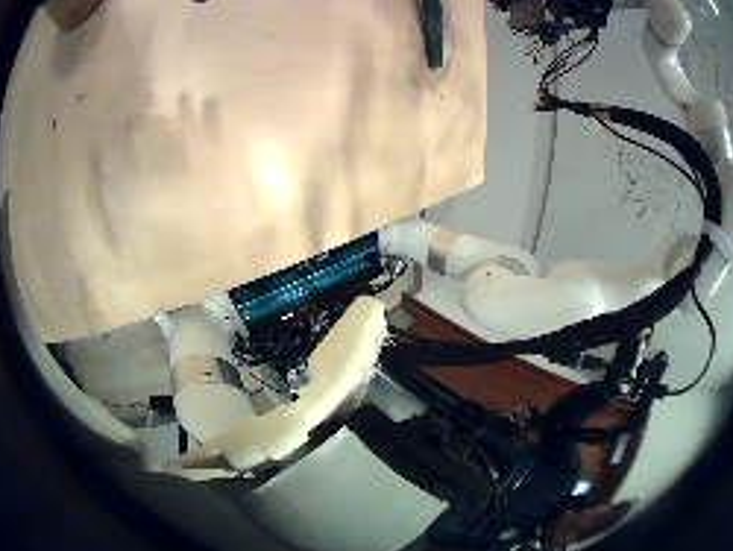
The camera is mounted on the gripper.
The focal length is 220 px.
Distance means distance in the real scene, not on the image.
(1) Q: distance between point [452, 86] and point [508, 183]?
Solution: Roughly 79.2 cm.
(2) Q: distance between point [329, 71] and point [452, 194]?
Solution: Roughly 44.7 cm.
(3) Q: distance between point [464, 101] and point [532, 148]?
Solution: Roughly 64.2 cm.
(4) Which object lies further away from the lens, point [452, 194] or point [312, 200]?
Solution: Point [452, 194].
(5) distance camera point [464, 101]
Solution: Roughly 40.1 cm.
